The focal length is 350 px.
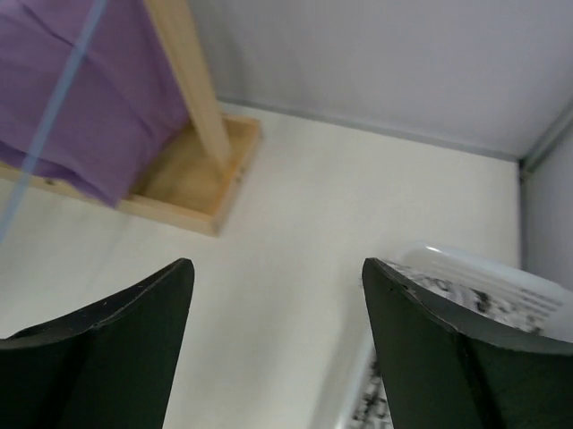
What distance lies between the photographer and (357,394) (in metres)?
0.384

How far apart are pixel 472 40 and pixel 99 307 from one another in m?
0.635

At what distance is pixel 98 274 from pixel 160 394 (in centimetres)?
53.6

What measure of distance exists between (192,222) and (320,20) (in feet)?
1.314

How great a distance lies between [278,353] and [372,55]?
517mm

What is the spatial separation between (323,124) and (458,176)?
0.281 meters

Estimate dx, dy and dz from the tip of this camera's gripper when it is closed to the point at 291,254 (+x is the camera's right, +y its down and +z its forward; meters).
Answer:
(0.012, 0.041, 0.431)

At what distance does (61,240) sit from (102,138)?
25.8 cm

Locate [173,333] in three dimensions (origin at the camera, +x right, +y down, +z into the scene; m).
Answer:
(-0.039, 0.040, 0.120)

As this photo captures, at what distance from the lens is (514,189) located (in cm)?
63.3

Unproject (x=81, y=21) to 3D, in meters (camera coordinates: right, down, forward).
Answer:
(-0.225, -0.215, 0.381)

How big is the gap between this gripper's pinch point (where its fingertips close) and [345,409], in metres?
0.302

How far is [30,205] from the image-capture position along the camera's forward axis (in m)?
0.644

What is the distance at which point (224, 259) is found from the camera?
0.578 meters

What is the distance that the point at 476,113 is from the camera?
2.110 feet

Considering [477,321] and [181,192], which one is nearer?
[477,321]

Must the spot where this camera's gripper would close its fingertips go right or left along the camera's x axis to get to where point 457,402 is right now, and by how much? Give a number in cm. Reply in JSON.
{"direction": "right", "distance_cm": 3.8}

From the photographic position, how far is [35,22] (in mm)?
350

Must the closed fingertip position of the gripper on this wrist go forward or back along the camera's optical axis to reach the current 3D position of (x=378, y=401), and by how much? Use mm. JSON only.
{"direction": "forward", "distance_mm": 234}

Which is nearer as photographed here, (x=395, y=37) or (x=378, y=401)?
(x=378, y=401)

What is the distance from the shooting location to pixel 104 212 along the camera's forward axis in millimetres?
632

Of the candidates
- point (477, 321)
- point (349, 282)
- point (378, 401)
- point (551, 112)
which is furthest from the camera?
point (551, 112)

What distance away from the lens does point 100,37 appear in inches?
15.83

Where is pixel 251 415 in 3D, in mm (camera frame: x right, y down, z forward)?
(-47, 264, 463)

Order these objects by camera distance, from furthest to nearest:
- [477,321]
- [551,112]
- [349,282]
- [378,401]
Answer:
[551,112] > [349,282] > [378,401] > [477,321]

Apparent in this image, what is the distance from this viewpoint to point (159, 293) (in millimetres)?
106

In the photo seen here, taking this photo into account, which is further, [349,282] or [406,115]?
[406,115]
